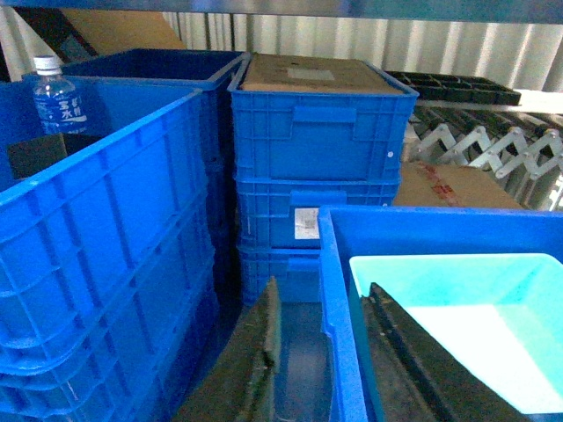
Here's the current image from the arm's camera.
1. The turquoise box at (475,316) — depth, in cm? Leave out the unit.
57
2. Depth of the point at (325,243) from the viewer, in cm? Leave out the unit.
46
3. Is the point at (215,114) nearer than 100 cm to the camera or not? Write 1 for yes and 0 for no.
1
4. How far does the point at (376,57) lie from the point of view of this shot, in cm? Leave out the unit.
155
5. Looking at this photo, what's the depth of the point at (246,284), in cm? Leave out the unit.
78
